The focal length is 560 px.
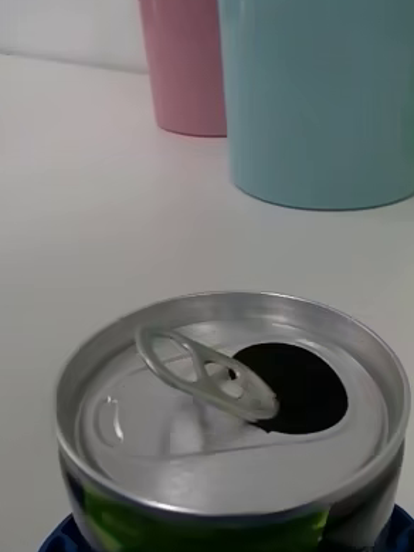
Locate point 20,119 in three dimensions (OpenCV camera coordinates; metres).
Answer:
(-0.198, -0.165, 0.616)

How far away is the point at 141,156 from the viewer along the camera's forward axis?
0.491 m

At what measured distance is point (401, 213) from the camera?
36.4cm

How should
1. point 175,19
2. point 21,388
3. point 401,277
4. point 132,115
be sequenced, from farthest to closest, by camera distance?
1. point 132,115
2. point 175,19
3. point 401,277
4. point 21,388

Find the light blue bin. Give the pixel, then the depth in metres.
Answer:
[338,21], 0.316 metres

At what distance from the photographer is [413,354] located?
0.790 feet

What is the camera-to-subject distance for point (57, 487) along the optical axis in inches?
7.57

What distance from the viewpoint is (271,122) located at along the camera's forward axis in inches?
14.16

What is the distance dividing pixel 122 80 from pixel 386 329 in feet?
1.973

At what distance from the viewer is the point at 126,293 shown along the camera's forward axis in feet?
0.989

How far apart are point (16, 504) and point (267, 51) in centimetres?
27.9

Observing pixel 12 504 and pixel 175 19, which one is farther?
pixel 175 19

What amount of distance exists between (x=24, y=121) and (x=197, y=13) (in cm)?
23.9

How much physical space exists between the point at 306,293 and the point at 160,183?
18.7cm

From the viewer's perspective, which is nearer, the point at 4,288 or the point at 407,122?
the point at 4,288

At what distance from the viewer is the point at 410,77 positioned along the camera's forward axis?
336mm

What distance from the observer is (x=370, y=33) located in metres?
0.318

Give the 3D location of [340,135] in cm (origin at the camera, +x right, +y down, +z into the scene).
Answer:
(8.3, -8.6, 34.8)
